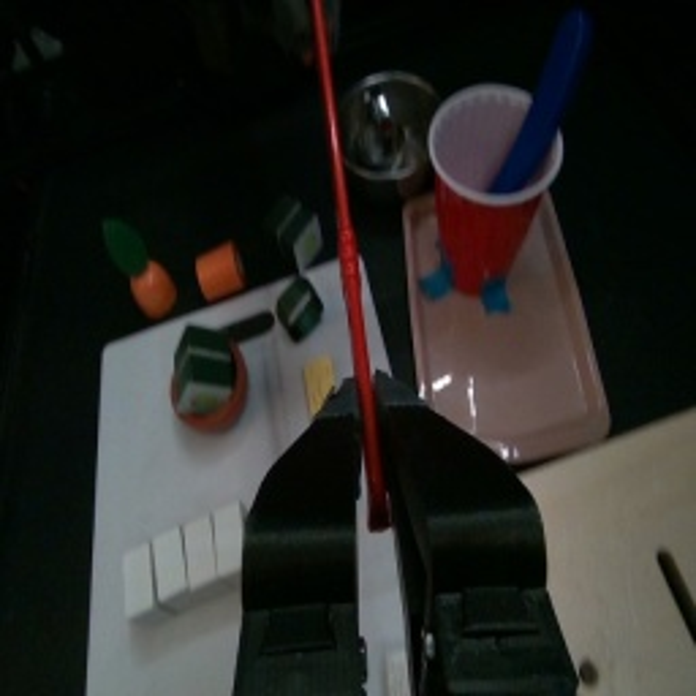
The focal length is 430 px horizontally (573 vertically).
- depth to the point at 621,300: 14.9 in
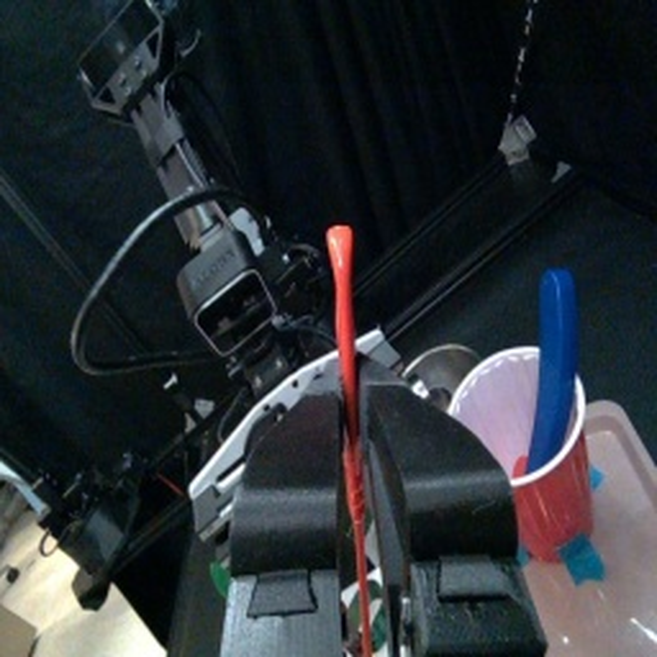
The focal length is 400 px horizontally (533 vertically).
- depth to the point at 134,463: 33.5 in
